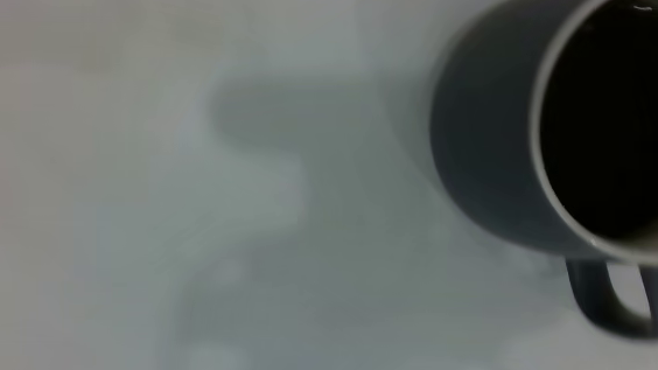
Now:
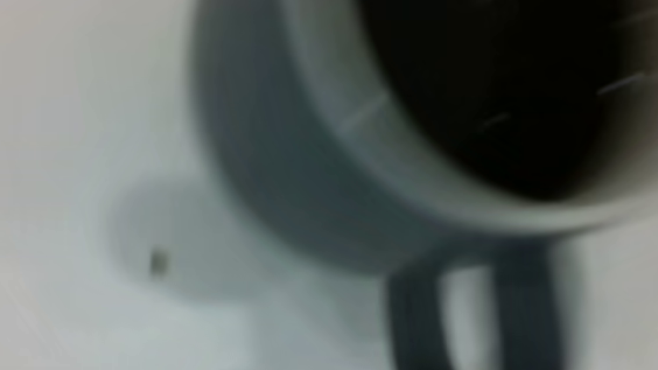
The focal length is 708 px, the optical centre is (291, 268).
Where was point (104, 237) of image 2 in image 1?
out of view
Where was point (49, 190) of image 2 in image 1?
out of view
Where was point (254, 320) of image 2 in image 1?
out of view
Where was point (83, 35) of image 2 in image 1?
out of view
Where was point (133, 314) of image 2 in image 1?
out of view
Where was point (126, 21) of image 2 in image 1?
out of view
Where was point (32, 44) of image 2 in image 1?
out of view
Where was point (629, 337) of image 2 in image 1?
out of view
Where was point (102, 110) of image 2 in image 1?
out of view
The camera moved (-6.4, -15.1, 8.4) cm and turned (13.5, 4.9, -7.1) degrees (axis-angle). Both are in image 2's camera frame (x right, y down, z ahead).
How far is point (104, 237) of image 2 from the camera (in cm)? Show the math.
Same point in image 1: out of view, so can't triangulate
Estimated depth ~ 18.9 cm
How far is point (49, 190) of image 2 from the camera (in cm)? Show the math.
Same point in image 1: out of view, so can't triangulate
Estimated depth ~ 18.6 cm
